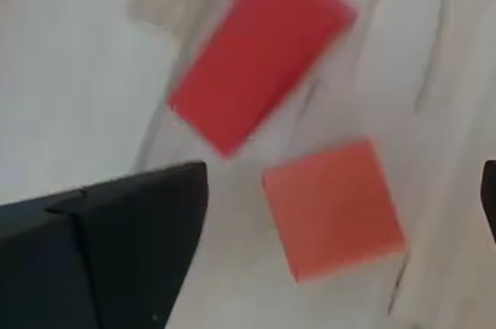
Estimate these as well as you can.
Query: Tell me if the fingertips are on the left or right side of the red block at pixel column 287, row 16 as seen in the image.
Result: right
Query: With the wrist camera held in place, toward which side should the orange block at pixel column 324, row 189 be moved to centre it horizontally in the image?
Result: left
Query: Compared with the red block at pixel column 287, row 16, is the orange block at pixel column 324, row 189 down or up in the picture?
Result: down
